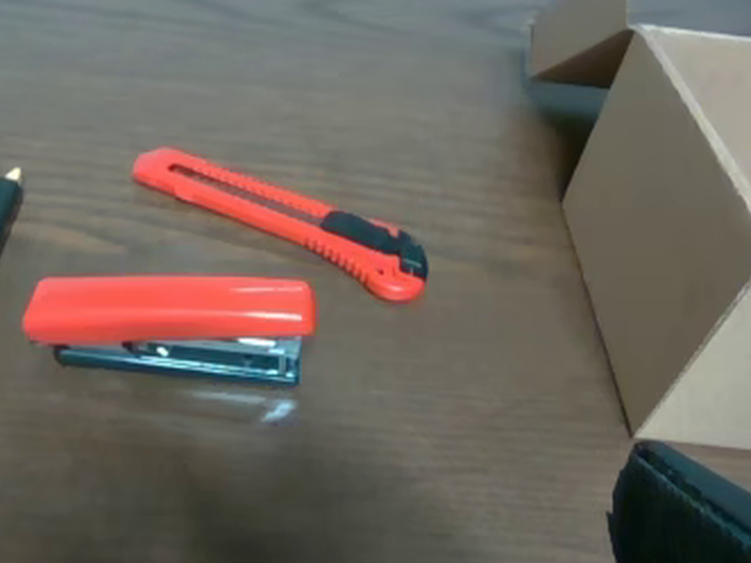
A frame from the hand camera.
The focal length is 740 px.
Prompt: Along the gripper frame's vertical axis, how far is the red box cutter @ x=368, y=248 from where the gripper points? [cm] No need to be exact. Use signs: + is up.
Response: -8

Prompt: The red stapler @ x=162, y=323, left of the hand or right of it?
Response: left

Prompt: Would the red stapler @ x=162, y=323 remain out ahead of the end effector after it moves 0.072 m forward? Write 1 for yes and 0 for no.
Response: 1

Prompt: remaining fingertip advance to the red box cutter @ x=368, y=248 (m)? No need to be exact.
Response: 0.21

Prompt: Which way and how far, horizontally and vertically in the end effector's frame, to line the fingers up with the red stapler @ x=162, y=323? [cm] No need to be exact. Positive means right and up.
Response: [-4, -7]

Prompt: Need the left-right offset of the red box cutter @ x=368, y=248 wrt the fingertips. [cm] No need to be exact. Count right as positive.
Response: +4

